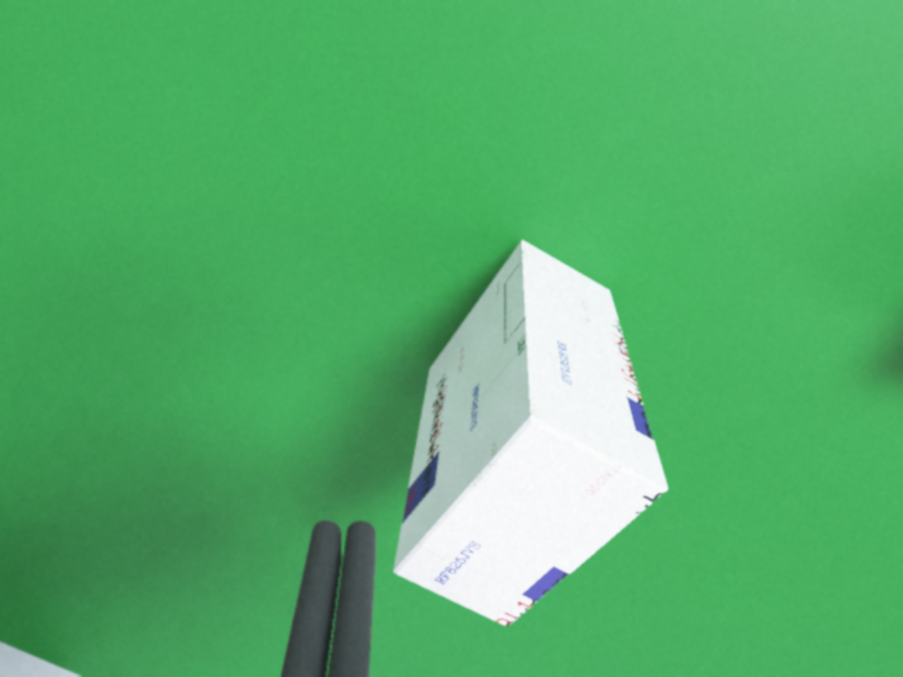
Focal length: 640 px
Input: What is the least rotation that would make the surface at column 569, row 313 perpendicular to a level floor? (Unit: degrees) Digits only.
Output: 0
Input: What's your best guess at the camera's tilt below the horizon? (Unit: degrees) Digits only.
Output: 58
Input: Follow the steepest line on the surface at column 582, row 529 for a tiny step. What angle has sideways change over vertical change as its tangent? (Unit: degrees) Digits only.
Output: 90
